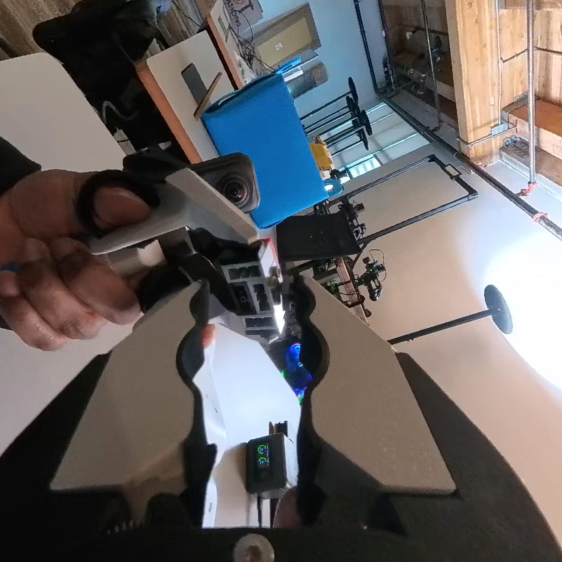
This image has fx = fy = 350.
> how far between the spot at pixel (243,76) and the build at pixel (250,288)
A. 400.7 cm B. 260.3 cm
B. 260.3 cm
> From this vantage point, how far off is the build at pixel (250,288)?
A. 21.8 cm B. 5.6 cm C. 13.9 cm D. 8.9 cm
C. 13.9 cm
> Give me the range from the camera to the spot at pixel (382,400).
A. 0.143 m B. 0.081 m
B. 0.081 m
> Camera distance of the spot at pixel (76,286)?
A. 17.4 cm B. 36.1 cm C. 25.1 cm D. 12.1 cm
A. 17.4 cm
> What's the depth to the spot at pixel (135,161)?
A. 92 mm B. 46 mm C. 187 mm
C. 187 mm
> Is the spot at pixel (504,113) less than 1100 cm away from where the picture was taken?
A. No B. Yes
B. Yes
